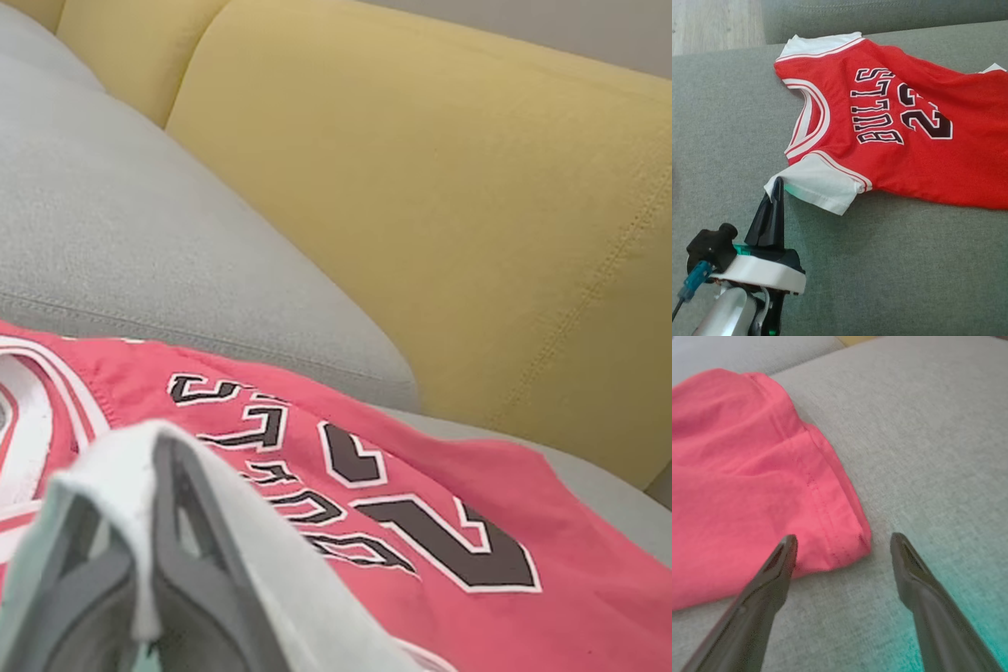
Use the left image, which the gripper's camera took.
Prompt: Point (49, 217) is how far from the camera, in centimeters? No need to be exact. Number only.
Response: 61

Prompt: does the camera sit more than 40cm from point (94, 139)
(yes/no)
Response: Yes

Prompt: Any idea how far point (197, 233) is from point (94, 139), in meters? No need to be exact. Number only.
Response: 0.28

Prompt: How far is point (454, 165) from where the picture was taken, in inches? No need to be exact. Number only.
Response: 36

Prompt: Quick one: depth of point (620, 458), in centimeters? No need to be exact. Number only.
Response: 90

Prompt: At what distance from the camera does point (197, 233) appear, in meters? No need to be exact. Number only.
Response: 0.76

